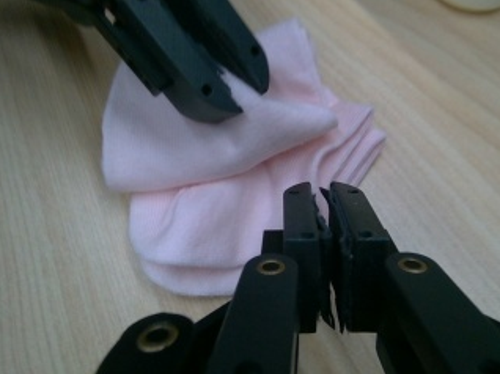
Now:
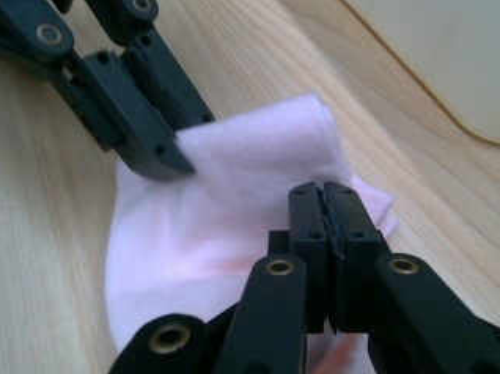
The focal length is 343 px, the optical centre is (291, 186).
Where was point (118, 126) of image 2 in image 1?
moved
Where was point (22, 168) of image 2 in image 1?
[52, 59]
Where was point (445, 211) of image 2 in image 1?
[420, 69]
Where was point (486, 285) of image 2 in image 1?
[455, 123]
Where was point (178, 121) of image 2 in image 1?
moved
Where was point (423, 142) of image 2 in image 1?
[402, 16]
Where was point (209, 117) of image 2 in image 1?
moved
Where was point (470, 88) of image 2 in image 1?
out of view
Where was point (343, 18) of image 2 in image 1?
out of view
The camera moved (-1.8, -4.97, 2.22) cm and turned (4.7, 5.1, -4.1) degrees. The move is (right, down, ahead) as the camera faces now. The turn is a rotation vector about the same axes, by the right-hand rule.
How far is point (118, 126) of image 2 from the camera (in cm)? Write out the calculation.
Same point in image 1: it moved, so can't triangulate
Estimated depth ≈ 9.4 cm
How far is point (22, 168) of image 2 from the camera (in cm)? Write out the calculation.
Same point in image 1: (52, 59)
Lens distortion: small
Corrected for the turn = (52, 59) rotated by (-4.7, -5.1, 4.1) degrees = (21, 64)
Disparity in y = 64 − 168 = -104 px
Pixels from centre = 64 − 186 = -122 px
Depth = (focal length × move down − pixels from centre × move ahead) ÷ disparity = (343 × (-4.97) − (-122) × 2.22) ÷ (-104) = (-1704.71 − (-270.84)) ÷ (-104) = -1433.87 ÷ (-104) = 13.8 cm
